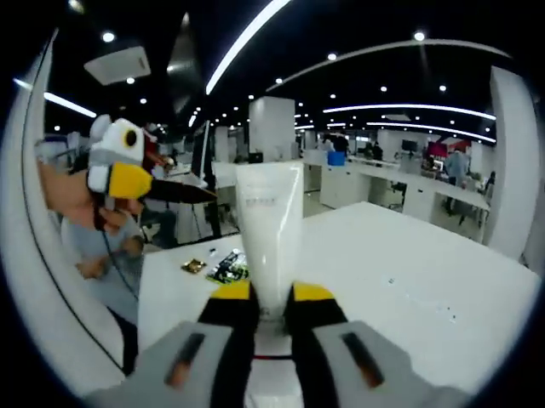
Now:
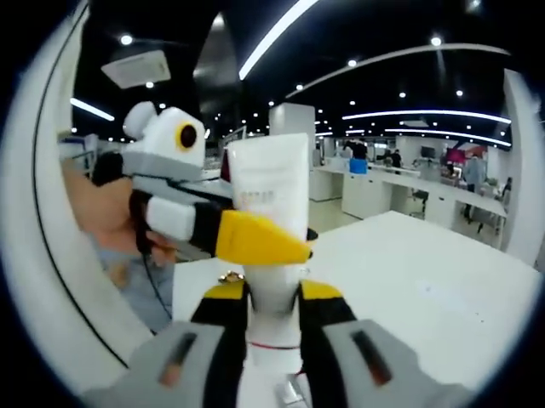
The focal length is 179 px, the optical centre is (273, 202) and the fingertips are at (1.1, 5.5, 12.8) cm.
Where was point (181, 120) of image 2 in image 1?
[126, 127]
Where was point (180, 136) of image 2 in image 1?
[125, 138]
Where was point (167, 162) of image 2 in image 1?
[118, 156]
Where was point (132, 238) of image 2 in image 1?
[91, 216]
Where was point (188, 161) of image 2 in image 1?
[132, 155]
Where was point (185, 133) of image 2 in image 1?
[129, 136]
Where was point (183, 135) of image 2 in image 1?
[128, 137]
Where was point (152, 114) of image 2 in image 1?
[105, 123]
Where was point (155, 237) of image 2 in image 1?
[107, 219]
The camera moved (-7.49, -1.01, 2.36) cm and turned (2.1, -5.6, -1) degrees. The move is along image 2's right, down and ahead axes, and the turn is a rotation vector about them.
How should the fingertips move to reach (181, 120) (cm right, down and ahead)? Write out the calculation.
Match in image 1: (126, 127)
Lens distortion: too large to triangulate
Depth by eye ≈ 13.9 cm
Right of the camera ≈ -8.6 cm
Down from the camera ≈ -7.7 cm
From the fingertips = (right, down, depth) − fingertips = (-8.6, -7.7, 13.9) − (1.1, 5.5, 12.8) = (-9.7, -13.2, 1.1) cm
Between the fingers? no
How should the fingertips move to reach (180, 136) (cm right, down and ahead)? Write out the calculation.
Match in image 1: (125, 138)
Lens distortion: too large to triangulate
Depth by eye ≈ 14.1 cm
Right of the camera ≈ -8.7 cm
Down from the camera ≈ -6.1 cm
From the fingertips = (right, down, depth) − fingertips = (-8.7, -6.1, 14.1) − (1.1, 5.5, 12.8) = (-9.8, -11.6, 1.3) cm
Between the fingers? no
